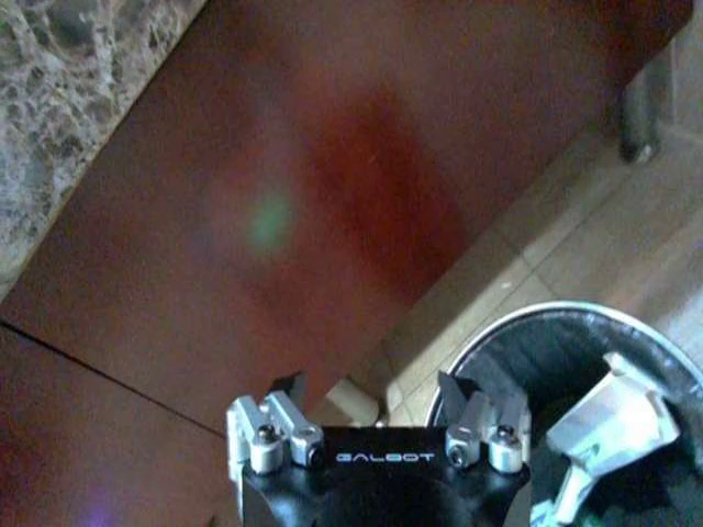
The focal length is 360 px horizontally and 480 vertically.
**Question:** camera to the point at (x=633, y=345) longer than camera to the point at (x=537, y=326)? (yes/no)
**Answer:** no

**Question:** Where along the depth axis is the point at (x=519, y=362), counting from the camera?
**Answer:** 0.380 metres

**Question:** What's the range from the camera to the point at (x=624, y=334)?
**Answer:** 0.281 metres

